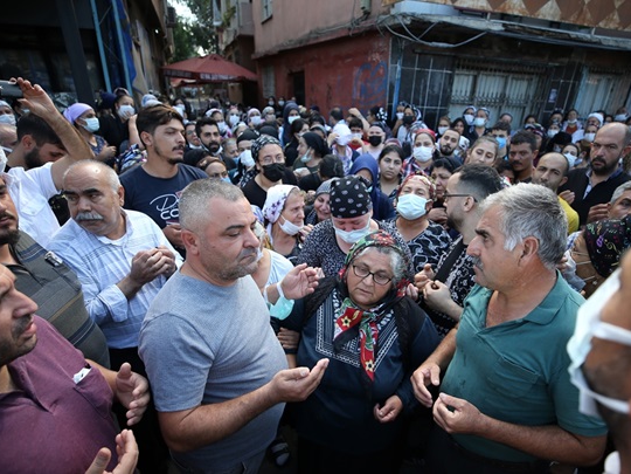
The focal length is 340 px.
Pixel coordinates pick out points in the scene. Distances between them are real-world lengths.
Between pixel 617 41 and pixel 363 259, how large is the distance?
15044 mm

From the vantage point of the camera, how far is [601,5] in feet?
33.9

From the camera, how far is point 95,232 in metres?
2.35

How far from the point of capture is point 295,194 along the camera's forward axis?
3.30 metres

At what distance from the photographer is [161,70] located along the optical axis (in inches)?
695

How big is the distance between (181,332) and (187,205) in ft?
2.07

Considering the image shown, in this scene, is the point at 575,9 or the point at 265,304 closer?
the point at 265,304

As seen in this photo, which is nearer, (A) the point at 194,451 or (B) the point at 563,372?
(B) the point at 563,372

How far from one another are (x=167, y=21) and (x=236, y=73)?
32.2 feet

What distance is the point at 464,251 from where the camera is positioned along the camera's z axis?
2568 millimetres

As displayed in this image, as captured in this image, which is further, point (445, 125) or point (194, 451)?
point (445, 125)

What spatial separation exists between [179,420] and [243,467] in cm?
73

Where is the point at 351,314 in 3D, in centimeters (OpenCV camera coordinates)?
(22, 46, 203)

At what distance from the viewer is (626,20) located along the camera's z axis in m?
10.8

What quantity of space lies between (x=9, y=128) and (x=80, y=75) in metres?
3.29

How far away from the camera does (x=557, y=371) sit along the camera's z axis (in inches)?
56.2

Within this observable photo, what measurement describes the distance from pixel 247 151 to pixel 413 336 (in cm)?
455

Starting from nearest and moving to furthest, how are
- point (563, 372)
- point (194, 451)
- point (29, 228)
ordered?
point (563, 372), point (194, 451), point (29, 228)

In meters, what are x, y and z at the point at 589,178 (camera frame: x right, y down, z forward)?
(3.93, -0.84, 4.72)

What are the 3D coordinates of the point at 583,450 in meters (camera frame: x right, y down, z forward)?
(1.16, 0.92, 1.43)

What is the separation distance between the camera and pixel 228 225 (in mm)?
1716

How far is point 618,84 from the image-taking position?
1303 cm

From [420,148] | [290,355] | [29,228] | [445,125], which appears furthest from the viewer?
[445,125]
